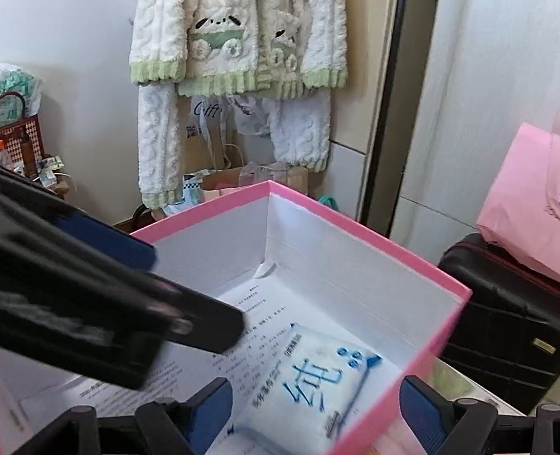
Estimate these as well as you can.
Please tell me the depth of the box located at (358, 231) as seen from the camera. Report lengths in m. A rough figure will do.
0.29 m.
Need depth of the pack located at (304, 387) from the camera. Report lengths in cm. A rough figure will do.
26 cm.
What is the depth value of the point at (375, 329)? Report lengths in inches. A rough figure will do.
12 in.
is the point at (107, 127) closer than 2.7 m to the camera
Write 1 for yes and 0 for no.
1
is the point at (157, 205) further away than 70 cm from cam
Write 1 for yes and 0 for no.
1
